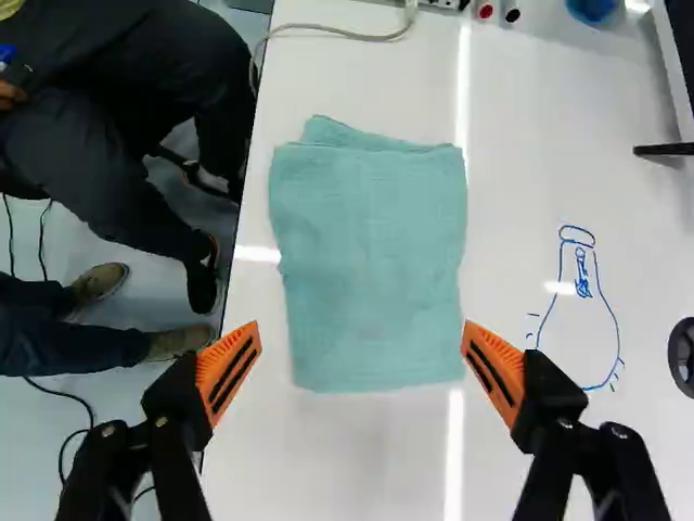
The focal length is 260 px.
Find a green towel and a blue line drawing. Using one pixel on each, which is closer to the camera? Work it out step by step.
Green towel: at (370, 206), depth ≈ 24.1 cm
Blue line drawing: at (583, 246), depth ≈ 27.7 cm
Depths: 24.1 < 27.7
Closer to the camera: green towel
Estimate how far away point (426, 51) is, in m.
0.297
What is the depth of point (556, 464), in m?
0.088
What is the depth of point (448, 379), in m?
0.231
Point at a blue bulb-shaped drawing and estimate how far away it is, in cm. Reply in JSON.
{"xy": [577, 335], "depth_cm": 25.7}
